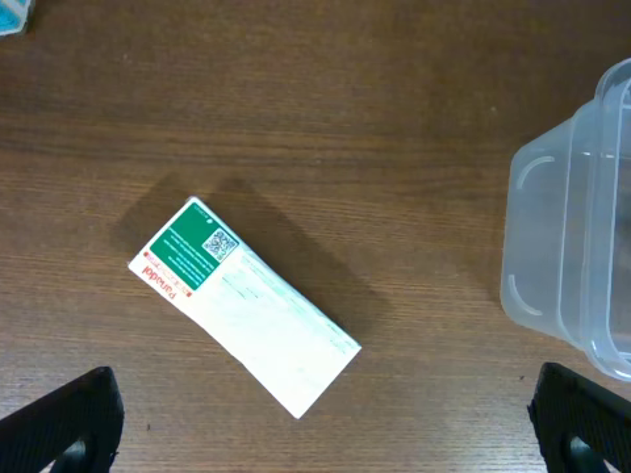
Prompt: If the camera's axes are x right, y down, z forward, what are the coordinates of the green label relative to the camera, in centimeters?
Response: -7.2, 0.4, 22.2

